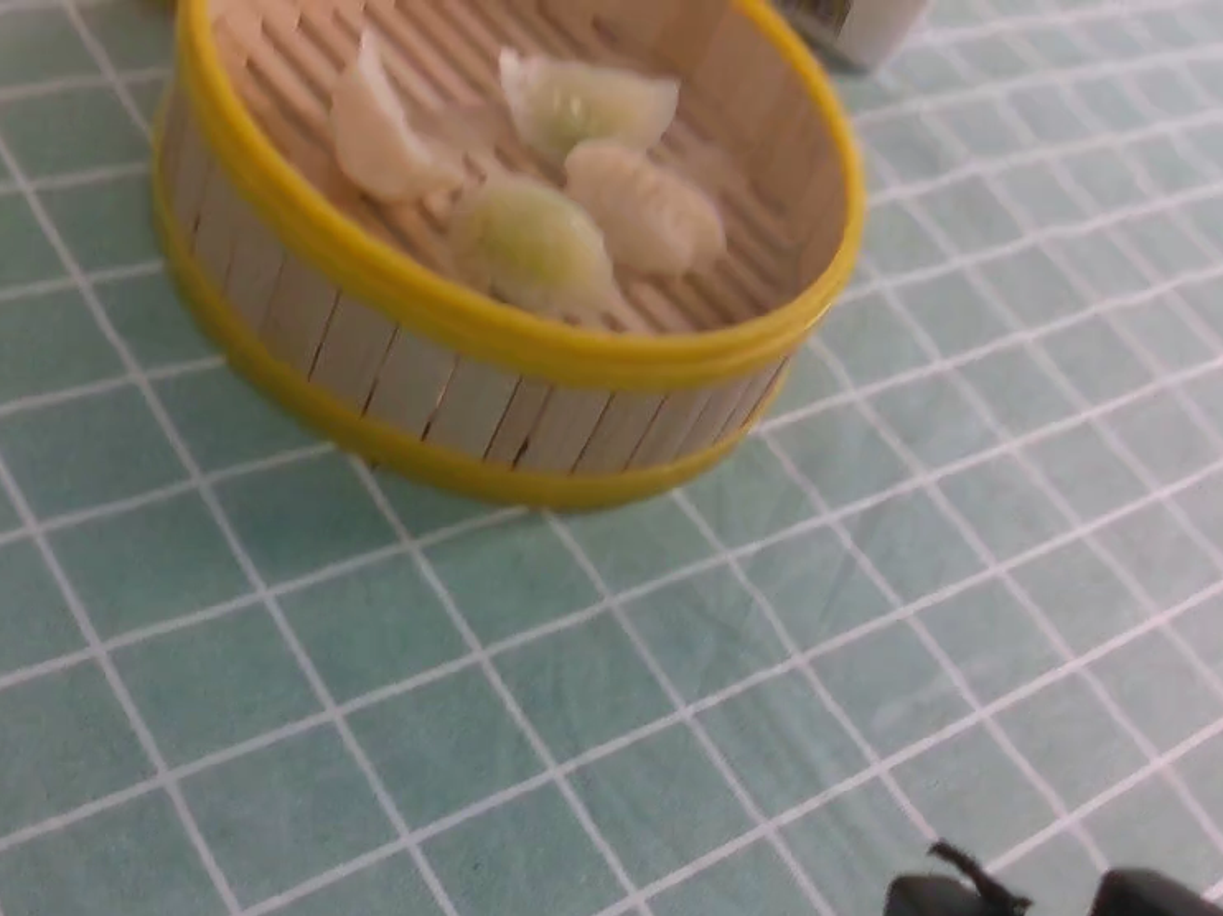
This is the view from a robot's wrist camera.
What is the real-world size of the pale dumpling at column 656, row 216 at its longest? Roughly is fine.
Approximately 5 cm.

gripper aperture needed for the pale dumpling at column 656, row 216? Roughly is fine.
Approximately 3 cm.

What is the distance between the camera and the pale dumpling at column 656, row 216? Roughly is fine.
Approximately 47 cm.

